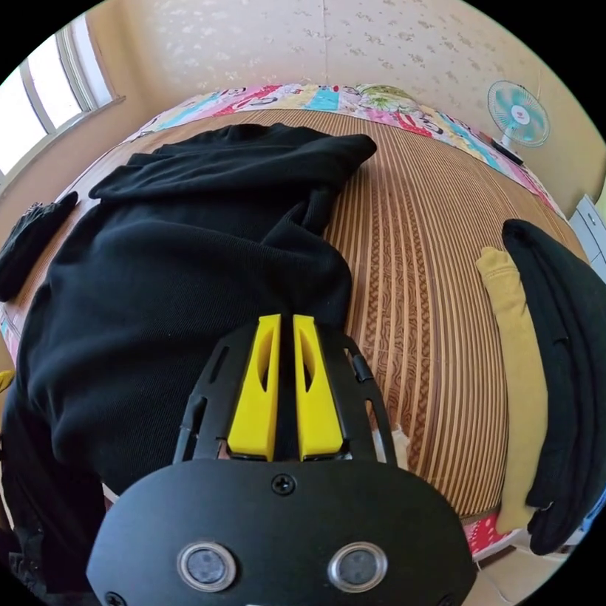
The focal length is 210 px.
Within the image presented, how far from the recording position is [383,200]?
34.4cm

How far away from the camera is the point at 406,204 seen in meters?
0.340

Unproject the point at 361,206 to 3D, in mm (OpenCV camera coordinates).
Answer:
(101, -167, 335)

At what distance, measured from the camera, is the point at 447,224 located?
0.319 meters

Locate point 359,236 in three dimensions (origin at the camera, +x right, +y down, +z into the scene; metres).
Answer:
(0.085, -0.100, 0.298)

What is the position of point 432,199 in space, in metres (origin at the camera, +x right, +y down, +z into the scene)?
(0.267, -0.216, 0.356)

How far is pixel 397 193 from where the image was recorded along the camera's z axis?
1.171 feet

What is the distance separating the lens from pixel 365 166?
1.341 feet

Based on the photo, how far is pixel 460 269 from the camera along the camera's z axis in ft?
0.878

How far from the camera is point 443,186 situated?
0.390 m

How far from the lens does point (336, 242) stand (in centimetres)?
29.5

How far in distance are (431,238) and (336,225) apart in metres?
0.156

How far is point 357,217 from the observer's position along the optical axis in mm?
320
